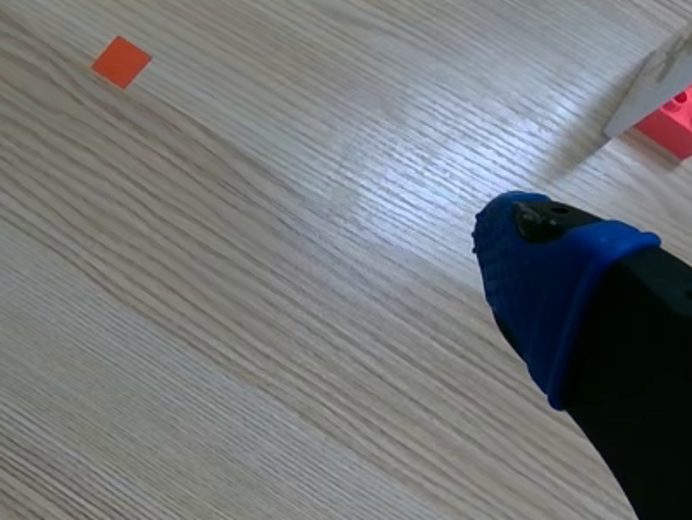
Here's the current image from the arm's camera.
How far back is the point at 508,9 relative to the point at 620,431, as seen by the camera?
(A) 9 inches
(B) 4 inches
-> A
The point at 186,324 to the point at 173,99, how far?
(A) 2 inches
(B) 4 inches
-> B
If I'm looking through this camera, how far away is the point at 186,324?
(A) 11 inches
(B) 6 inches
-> A
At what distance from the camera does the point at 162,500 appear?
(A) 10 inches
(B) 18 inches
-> A
